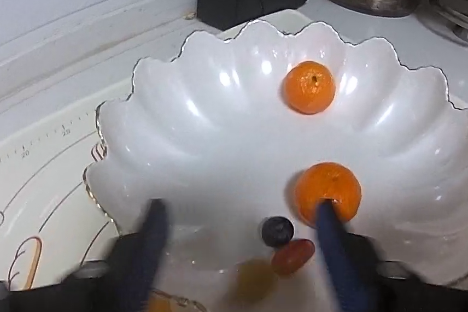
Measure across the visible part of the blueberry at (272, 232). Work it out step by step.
Actual size ≈ 2.2 cm
Edges: (260, 232), (293, 232)
Size in the image = 293 - 260 = 33 px
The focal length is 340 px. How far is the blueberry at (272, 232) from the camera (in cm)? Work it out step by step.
Distance = focal length × actual size / size in the image = 340 × 2.2 / 33 = 22.7 cm
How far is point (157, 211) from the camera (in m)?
0.11
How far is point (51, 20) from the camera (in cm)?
37.2
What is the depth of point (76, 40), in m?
0.40
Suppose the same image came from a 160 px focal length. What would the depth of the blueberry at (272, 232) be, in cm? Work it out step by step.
Distance = focal length × actual size / size in the image = 160 × 2.2 / 33 = 10.7 cm
